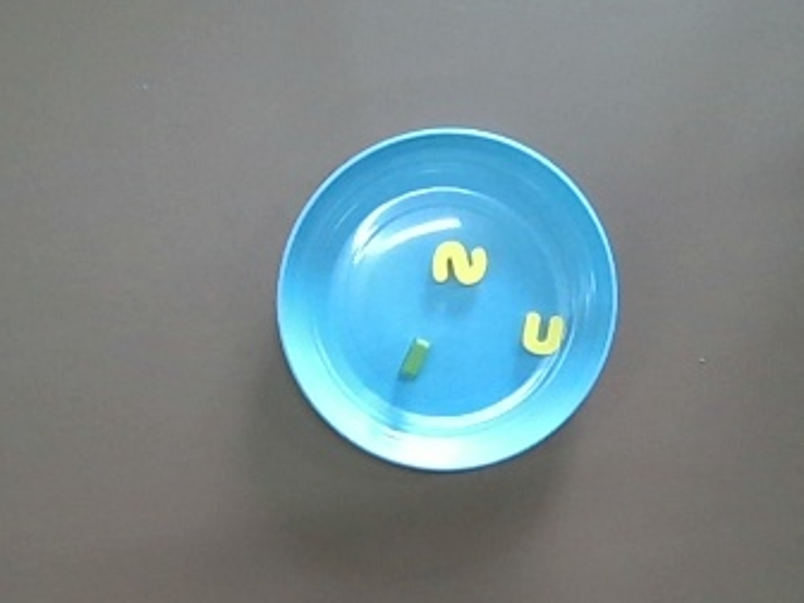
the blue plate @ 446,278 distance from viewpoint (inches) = 22
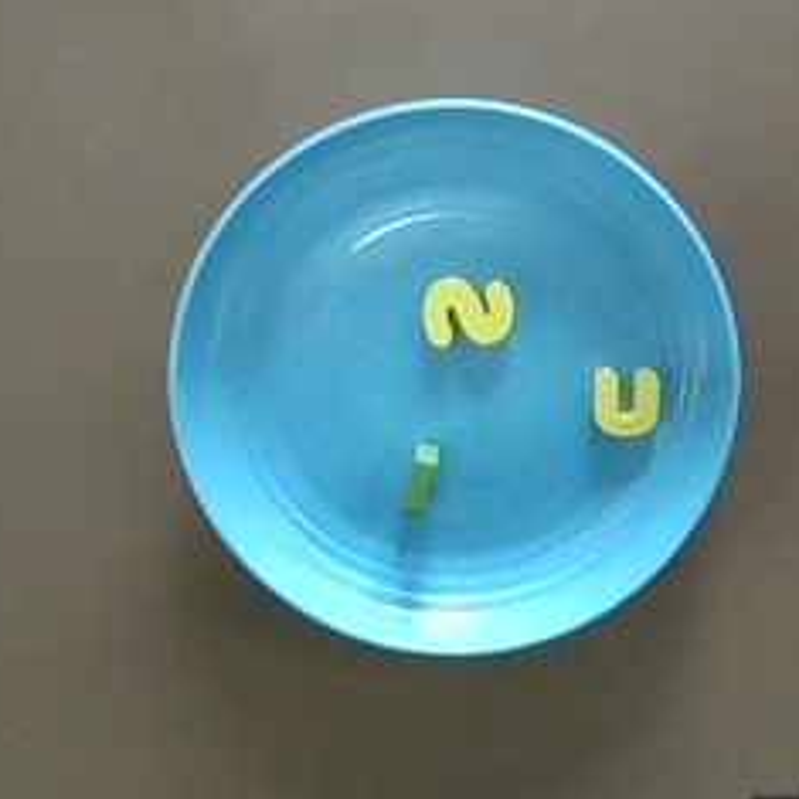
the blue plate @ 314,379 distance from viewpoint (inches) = 19
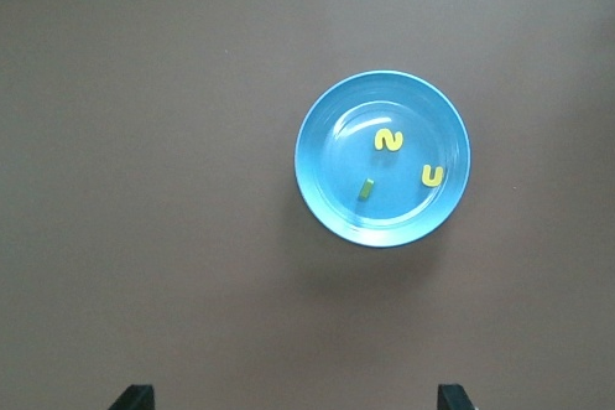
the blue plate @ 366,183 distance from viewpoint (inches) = 22
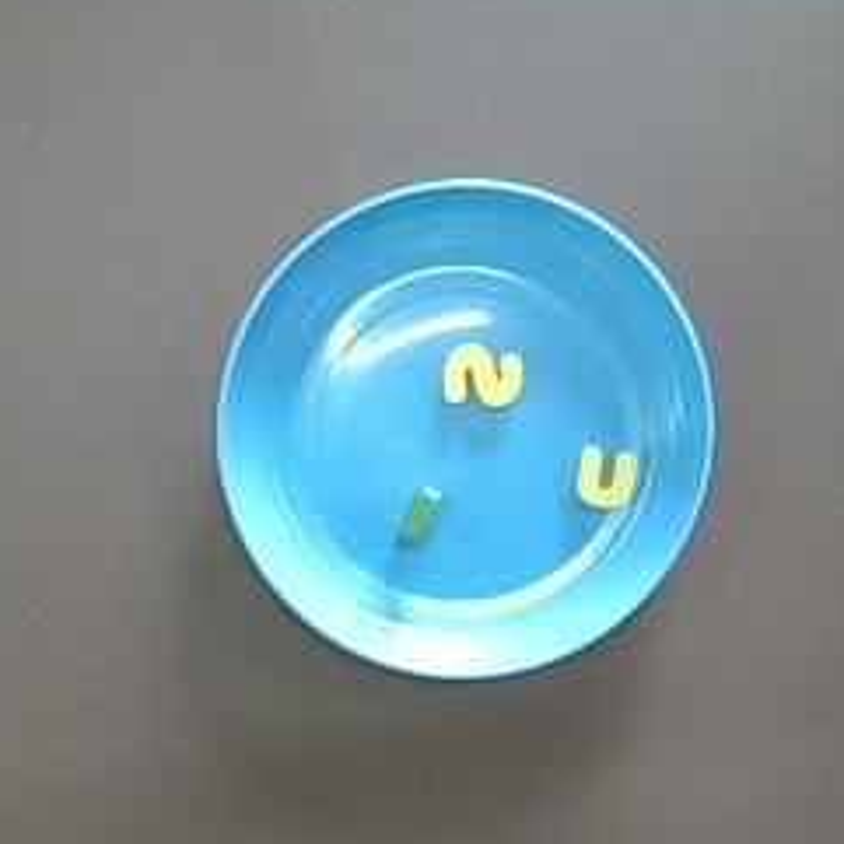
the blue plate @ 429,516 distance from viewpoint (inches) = 22
